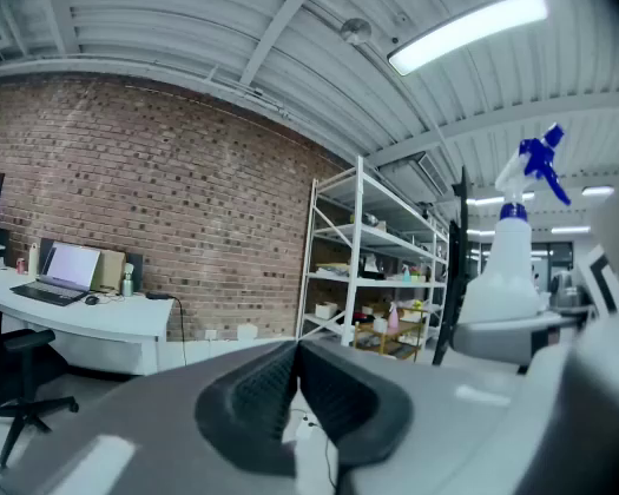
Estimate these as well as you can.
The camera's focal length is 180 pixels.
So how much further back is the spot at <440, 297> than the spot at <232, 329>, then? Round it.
~1.9 m.
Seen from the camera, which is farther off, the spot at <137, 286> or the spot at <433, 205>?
The spot at <433, 205>.
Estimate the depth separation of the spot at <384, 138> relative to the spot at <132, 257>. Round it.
~1.4 m.
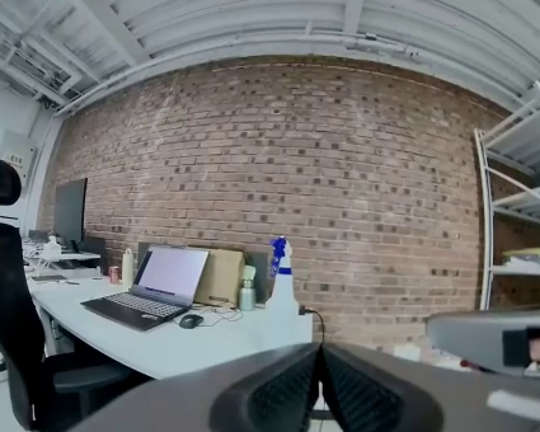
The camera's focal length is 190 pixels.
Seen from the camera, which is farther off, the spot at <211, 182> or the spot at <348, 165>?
The spot at <211, 182>.
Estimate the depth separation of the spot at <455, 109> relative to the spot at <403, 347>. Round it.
~0.2 m.
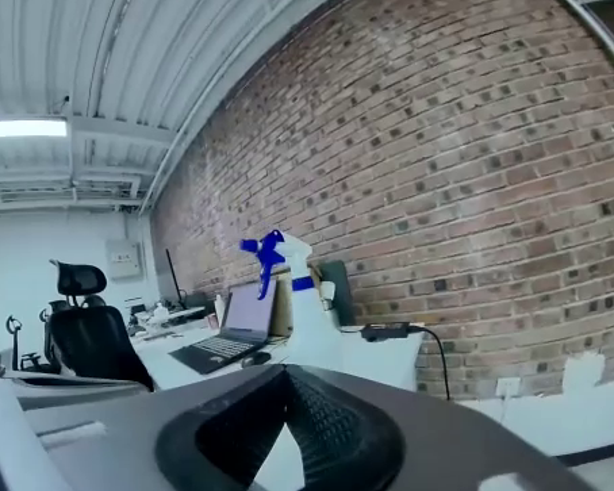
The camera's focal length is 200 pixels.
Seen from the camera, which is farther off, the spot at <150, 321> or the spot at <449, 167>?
The spot at <150, 321>.
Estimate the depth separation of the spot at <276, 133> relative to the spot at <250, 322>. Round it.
~0.3 m.
